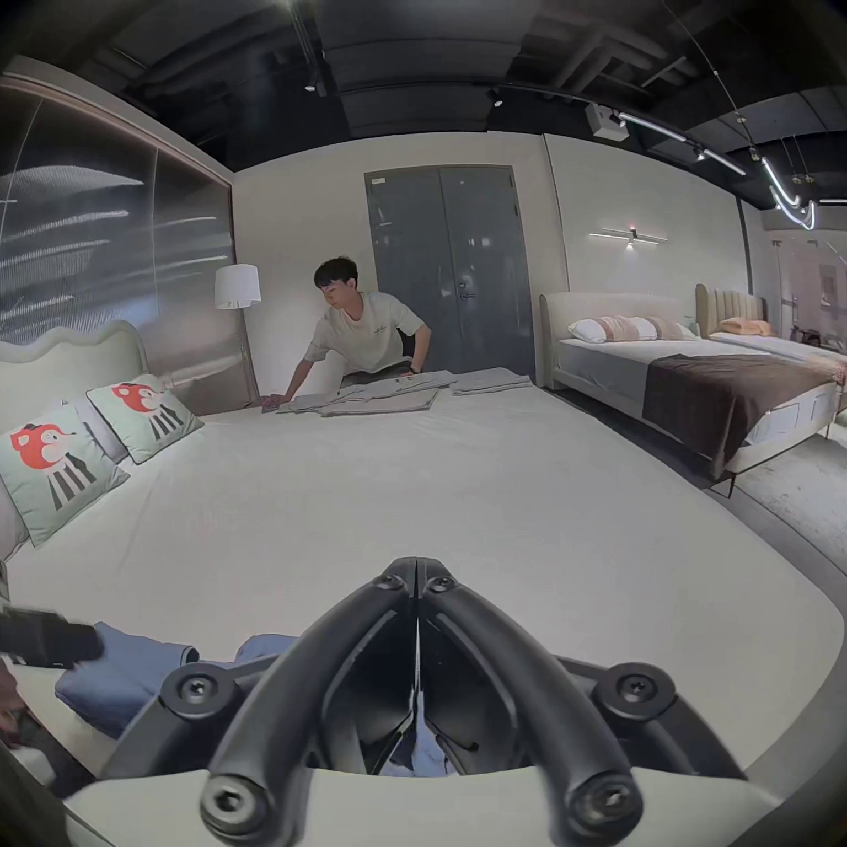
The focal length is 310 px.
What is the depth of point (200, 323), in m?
1.97
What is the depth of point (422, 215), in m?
2.52
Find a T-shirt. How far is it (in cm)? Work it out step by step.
Pixel: (371, 345)
Opposite edges: (322, 317), (402, 349)
Size in pixels = √((402 - 322)² + (349 - 317)²) = 86 px
True size ≈ 46.5 cm
Depth = focal length · true size / size in pixels = 310 · 46.5 / 86 = 167.6 cm
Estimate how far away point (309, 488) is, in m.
0.57
